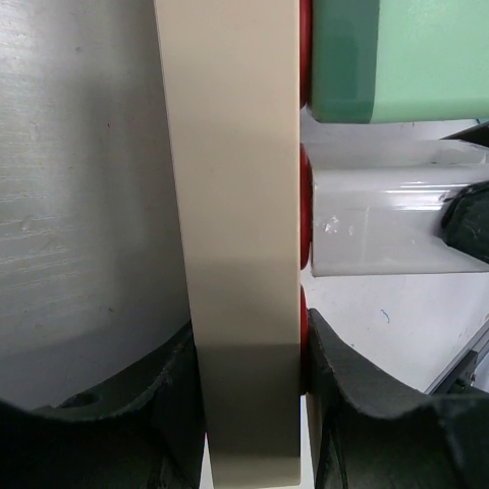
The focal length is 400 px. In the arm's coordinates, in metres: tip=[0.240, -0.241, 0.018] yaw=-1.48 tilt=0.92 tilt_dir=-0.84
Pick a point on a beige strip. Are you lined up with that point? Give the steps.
Beige strip: at (230, 63)
Spot straight below the gripper: (233, 300)
Error right in the picture ≈ -0.035 m
Error up in the picture ≈ 0.081 m
Picture right, in the arm's axes = (cos(yaw), sin(yaw)) = (cos(-1.48), sin(-1.48)) = (0.091, -0.996)
Picture up, in the arm's axes = (-sin(yaw), cos(yaw)) = (0.996, 0.091)
Move = error right × picture right + error up × picture up = -0.035 × (0.091, -0.996) + 0.081 × (0.996, 0.091) = (0.077, 0.042) m
Goal = tip + move = (0.240, -0.241) + (0.077, 0.042) = (0.317, -0.199) m
Distance to move = √(0.077² + 0.042²) = 0.088 m
Lined up (within 0.02 m)? 0.088 ≥ 0.02, so no
